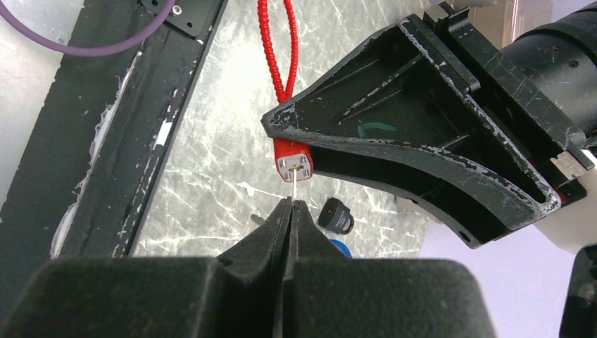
In camera coordinates, the spot at (100,156) has a depth of 13 in.
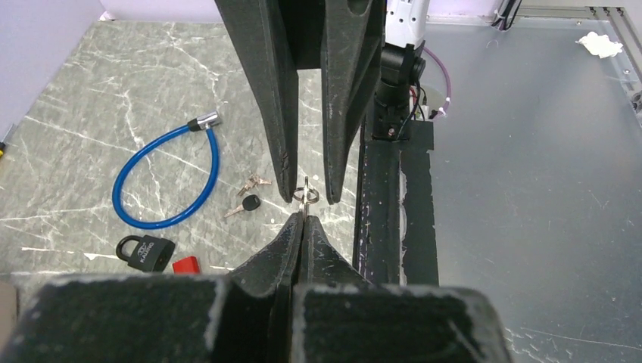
In camera coordinates, the spot at (108,171) has a depth of 24 in.
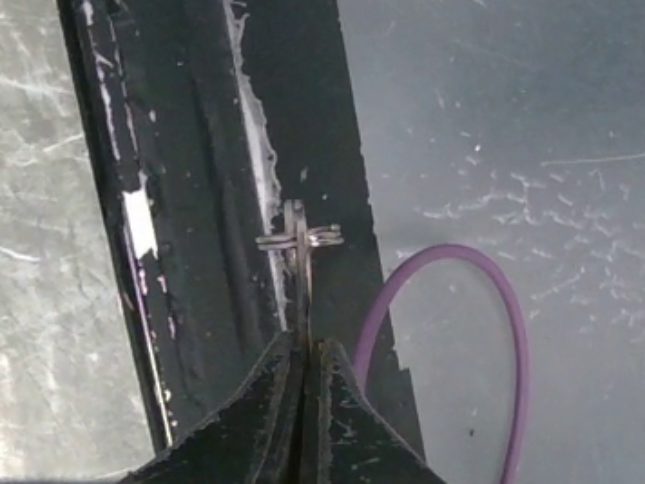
In camera coordinates, the spot at (223,156) has a depth of 14 in.
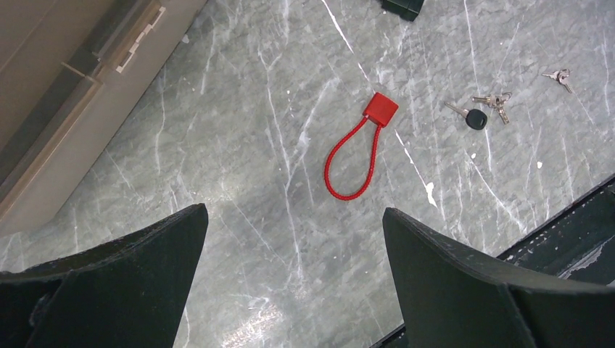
In camera coordinates, the spot at (418,91) has a depth of 16 in.
